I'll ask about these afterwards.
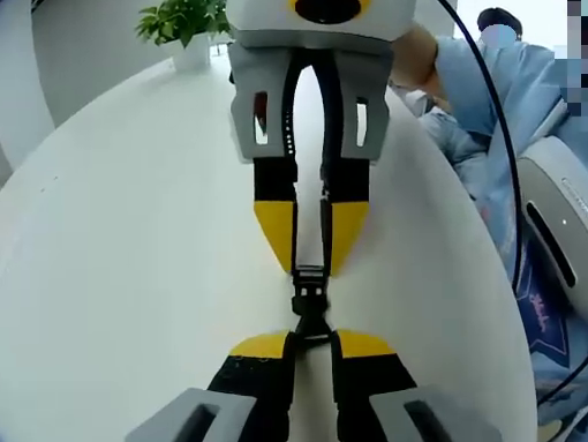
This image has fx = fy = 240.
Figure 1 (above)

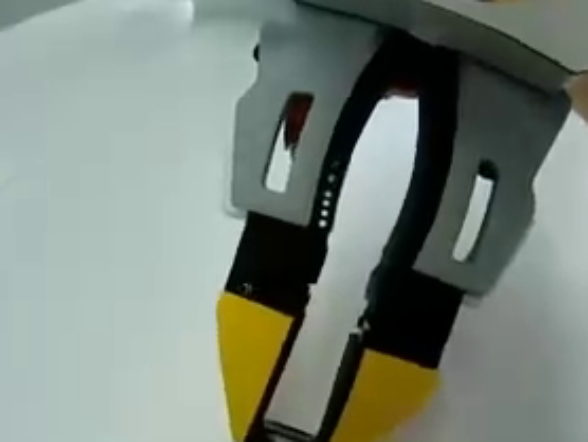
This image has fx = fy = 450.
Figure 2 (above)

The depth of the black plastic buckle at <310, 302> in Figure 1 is 0.131 m.
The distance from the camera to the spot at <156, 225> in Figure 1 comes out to 0.188 m.
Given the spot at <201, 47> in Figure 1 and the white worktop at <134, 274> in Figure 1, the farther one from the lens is the spot at <201, 47> in Figure 1.
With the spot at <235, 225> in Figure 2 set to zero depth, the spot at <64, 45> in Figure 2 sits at 0.341 m.
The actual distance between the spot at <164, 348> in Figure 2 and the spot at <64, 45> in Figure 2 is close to 0.580 m.
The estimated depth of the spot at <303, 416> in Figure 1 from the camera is 0.096 m.
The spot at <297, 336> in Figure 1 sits 0.119 m from the camera.
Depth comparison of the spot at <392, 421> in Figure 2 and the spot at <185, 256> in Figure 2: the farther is the spot at <185, 256> in Figure 2.
